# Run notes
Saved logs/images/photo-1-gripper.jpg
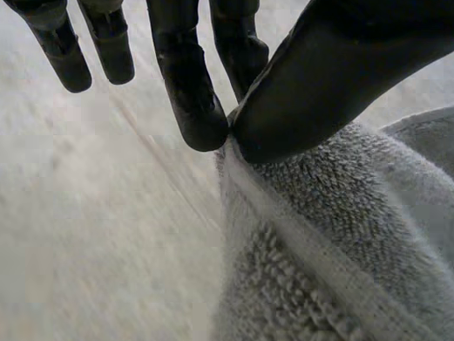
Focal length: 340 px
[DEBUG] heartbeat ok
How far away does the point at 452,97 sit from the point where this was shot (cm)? 95.8cm
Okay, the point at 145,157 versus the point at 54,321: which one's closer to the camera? The point at 54,321
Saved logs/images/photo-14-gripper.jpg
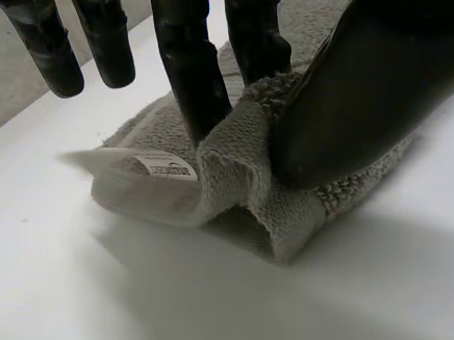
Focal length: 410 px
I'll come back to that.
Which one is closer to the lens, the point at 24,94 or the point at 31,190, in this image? The point at 31,190
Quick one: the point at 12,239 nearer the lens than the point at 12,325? No
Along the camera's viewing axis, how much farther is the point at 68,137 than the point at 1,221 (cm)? 9.0cm
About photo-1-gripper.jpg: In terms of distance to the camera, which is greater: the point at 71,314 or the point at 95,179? The point at 95,179
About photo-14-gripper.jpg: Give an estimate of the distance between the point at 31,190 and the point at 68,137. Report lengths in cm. 8.2cm
